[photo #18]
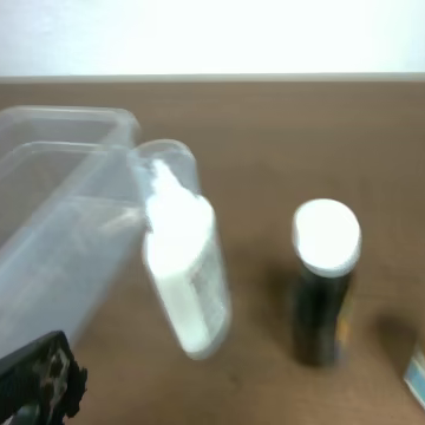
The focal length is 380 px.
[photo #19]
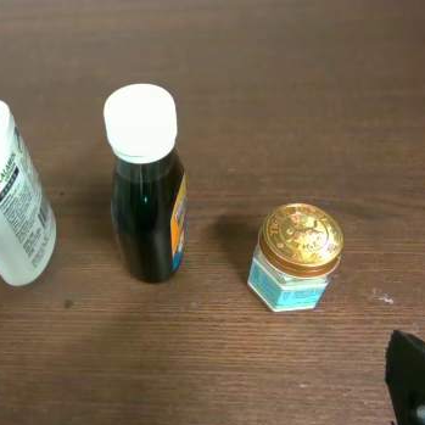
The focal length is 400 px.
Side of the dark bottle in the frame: left.
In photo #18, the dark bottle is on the right.
